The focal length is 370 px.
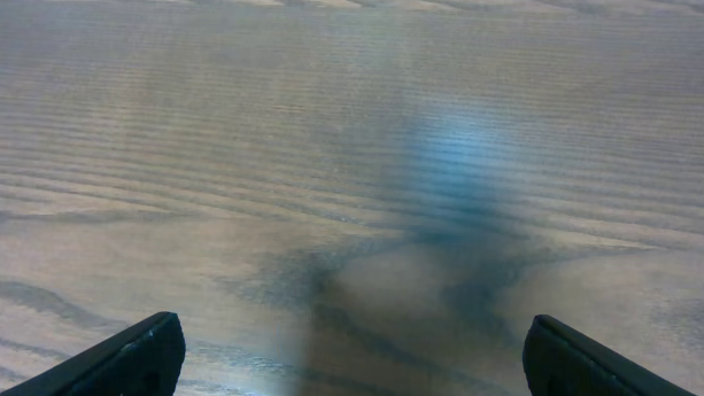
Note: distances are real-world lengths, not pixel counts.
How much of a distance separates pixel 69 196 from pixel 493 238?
249 mm

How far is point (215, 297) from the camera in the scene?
0.633 feet

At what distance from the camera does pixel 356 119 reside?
238 mm

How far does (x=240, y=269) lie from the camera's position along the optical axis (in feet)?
0.653

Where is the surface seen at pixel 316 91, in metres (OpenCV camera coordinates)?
(-0.024, -0.071, 0.249)

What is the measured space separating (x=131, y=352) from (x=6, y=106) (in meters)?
0.282

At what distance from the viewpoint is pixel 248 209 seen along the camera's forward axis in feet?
0.702

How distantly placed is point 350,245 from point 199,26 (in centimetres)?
20.8

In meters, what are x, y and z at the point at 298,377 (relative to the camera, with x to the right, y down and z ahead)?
(-0.026, 0.085, 0.175)

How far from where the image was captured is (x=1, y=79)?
0.266 m

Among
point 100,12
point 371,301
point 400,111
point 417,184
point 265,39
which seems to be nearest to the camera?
point 371,301

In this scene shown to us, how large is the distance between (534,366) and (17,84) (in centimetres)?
35.4

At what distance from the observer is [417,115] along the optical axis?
23.7 centimetres

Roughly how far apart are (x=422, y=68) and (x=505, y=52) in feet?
0.197

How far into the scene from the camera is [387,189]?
0.707 ft

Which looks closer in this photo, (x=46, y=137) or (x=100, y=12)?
(x=46, y=137)

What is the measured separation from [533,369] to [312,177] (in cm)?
15.7

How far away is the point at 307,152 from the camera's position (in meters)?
0.229

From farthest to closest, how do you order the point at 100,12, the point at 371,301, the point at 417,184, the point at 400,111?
the point at 100,12 → the point at 400,111 → the point at 417,184 → the point at 371,301

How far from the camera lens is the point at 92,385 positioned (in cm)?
6.4

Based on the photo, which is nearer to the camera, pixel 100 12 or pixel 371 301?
pixel 371 301

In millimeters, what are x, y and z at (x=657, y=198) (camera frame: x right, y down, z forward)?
(170, 0, 207)

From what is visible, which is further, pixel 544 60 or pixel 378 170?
pixel 544 60
